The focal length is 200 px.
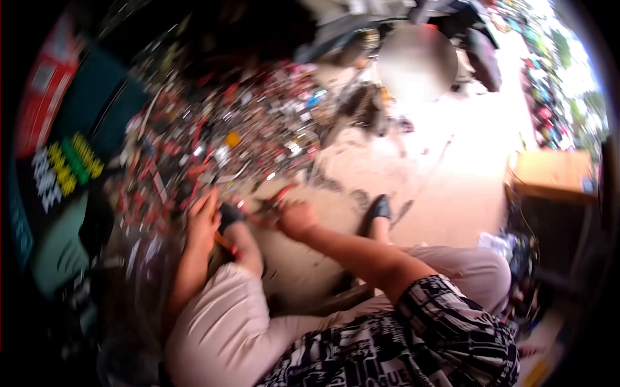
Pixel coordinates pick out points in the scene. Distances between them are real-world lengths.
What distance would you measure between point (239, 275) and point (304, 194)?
0.28m

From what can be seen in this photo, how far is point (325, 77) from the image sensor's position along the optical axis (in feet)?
1.77

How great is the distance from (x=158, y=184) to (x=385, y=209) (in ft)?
2.24

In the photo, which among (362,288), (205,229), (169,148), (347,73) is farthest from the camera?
(347,73)

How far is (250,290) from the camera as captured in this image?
0.27 metres

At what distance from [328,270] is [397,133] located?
0.51m

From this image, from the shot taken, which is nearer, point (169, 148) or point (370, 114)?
point (169, 148)

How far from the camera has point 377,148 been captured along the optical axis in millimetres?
602

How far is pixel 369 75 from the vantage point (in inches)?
22.17

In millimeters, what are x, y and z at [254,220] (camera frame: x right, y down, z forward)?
(-159, 95, 527)

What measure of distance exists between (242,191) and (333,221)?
0.900ft

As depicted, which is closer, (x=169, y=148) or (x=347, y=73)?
(x=169, y=148)

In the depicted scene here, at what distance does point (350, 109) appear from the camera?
0.54 metres

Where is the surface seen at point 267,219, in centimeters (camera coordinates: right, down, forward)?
(-12.0, 9.1, 51.7)

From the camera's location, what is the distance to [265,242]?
21.86 inches

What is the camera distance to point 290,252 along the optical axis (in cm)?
57.7

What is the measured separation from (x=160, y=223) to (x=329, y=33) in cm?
64.4

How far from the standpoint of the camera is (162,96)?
395 millimetres

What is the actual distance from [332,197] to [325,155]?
0.12 m

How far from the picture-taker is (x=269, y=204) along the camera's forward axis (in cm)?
52.5

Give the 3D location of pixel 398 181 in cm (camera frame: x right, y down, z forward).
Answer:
(29.6, -1.4, 64.2)

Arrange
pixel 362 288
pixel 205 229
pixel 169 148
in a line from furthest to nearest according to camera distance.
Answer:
pixel 362 288 > pixel 169 148 > pixel 205 229
